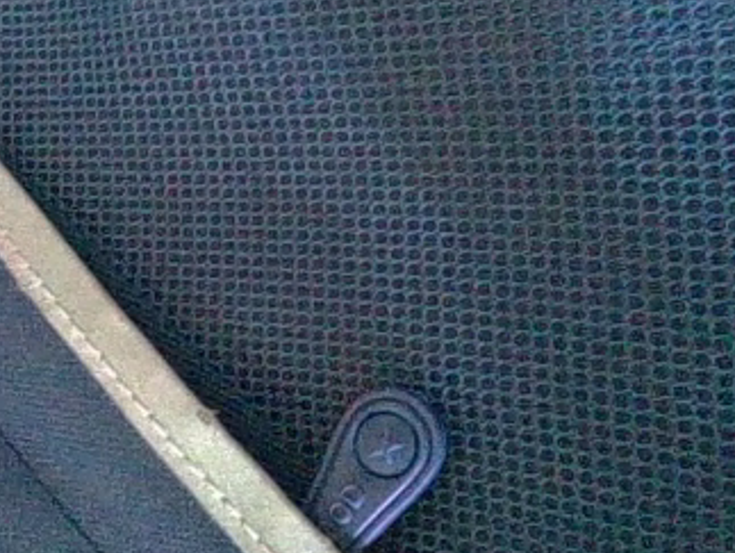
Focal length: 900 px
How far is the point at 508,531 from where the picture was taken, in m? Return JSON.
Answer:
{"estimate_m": 0.110}
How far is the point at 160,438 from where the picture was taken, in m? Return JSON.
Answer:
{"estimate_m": 0.114}
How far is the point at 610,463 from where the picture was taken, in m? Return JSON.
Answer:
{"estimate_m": 0.106}
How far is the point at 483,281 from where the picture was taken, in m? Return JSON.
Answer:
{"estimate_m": 0.110}
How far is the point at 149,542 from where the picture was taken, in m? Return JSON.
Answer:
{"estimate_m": 0.117}
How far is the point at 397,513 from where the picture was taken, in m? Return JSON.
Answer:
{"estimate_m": 0.111}
